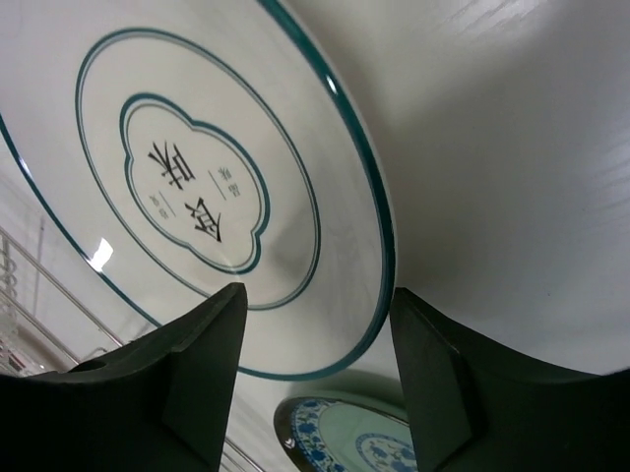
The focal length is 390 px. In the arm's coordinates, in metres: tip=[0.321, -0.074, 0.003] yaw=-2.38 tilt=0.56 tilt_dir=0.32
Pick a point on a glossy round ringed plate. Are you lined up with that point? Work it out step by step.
Glossy round ringed plate: at (187, 137)
Where the gripper would land: (332, 275)
Gap right in the picture ~ -0.063 m
Gap up in the picture ~ 0.048 m
Picture right, in the arm's axes = (cos(yaw), sin(yaw)) = (cos(-2.38), sin(-2.38)) = (-0.724, -0.690)
Picture up, in the arm's axes = (-sin(yaw), cos(yaw)) = (0.690, -0.724)
Move = gap right * picture right + gap up * picture up = -0.063 * (-0.724, -0.690) + 0.048 * (0.690, -0.724) = (0.079, 0.009) m
Target = tip + move = (0.321, -0.074) + (0.079, 0.009) = (0.400, -0.065) m
Length of the move = sqrt(0.079**2 + 0.009**2) = 0.080 m
Lined up (within 0.02 m)? 0.080 >= 0.02, so no
